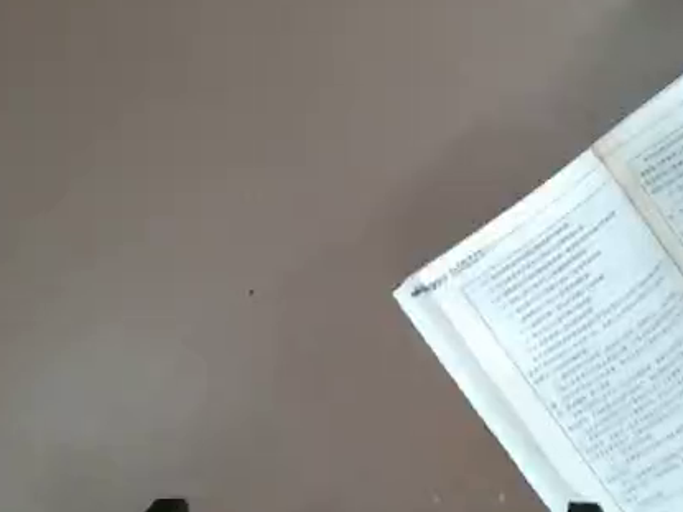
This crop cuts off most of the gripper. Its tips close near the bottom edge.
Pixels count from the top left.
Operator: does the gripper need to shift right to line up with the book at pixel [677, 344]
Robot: Yes.
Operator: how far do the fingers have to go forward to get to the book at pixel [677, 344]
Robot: 25.4cm.
